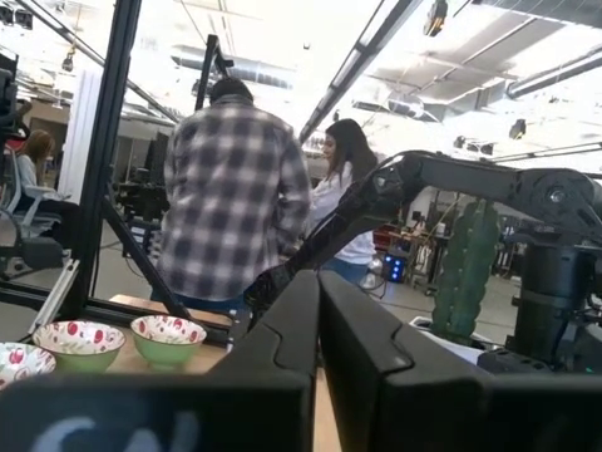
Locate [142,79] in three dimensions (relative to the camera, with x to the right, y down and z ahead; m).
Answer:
(-1.633, -1.503, 4.050)

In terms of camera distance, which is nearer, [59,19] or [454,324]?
[454,324]

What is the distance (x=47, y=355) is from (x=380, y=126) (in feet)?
14.750

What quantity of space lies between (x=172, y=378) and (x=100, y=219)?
0.713 meters

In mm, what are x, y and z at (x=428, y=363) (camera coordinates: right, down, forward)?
(18, 20, 60)

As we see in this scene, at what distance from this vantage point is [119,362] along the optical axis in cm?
54.0

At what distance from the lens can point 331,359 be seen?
0.083 metres

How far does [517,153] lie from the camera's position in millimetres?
4398

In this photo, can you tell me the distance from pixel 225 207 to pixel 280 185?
15.6 centimetres

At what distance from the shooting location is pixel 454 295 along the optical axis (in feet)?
1.906

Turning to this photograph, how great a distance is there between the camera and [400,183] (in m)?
0.570

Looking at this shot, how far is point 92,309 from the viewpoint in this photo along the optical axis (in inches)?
26.44

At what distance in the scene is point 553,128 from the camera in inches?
169.15

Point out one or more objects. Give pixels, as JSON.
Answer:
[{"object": "table", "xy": [208, 357]}]

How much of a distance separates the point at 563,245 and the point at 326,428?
0.344 m

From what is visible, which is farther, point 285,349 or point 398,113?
point 398,113

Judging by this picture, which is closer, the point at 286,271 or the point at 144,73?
the point at 286,271

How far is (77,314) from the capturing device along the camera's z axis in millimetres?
654
